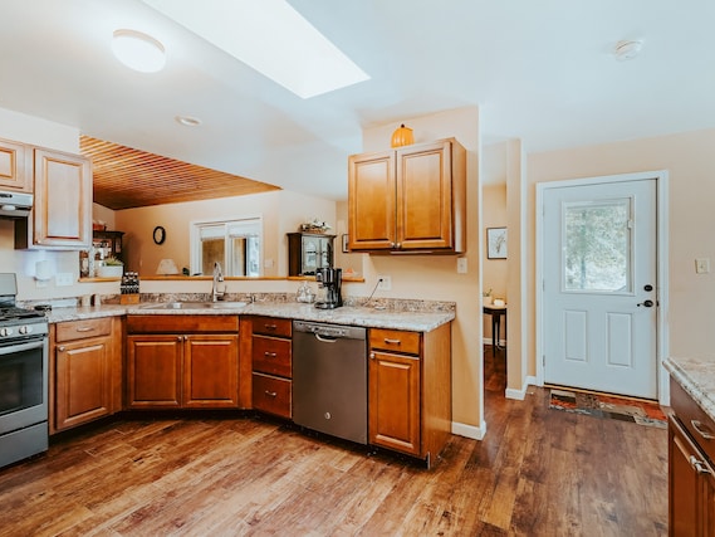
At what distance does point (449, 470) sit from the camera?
213 centimetres

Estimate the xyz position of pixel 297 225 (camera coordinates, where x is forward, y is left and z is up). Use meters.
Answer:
(6.12, 1.00, 0.72)

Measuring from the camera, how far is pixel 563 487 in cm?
193

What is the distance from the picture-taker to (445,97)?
2.42 m

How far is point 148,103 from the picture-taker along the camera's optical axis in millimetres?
2603

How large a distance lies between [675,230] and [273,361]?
3.51 meters

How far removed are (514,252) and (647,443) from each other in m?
1.71

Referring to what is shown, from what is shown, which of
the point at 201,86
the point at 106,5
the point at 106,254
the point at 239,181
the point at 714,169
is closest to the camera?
the point at 106,5

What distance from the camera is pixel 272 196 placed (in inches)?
234

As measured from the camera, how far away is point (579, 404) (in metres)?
3.05

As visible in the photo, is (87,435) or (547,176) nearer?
(87,435)

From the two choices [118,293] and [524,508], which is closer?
[524,508]

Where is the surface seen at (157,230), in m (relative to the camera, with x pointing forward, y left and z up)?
(7.05, 3.79, 0.72)

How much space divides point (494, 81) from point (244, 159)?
8.95 ft

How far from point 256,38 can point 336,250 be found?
4841 mm

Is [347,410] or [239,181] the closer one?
[347,410]

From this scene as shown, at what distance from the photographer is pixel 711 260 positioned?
2823 mm

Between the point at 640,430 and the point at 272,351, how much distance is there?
2786 mm

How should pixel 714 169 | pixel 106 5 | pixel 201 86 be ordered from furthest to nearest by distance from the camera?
pixel 714 169 → pixel 201 86 → pixel 106 5

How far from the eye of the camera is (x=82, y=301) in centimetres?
312

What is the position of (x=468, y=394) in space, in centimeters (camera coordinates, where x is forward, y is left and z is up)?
(254, -80, -90)

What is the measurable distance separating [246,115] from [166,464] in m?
2.46

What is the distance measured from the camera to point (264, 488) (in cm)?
200
